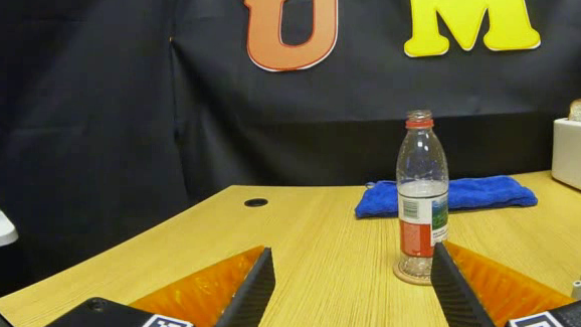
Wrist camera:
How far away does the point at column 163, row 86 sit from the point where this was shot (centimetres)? Maybe 82.3cm.
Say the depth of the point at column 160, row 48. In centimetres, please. Looks like 80.5cm.
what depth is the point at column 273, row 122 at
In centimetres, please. Approximately 77.8cm.
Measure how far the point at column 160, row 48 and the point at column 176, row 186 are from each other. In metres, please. Roughly 0.437m in a straight line.
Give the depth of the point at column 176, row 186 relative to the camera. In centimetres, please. It's about 86.4cm away.
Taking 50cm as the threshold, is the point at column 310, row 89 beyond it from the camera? Yep
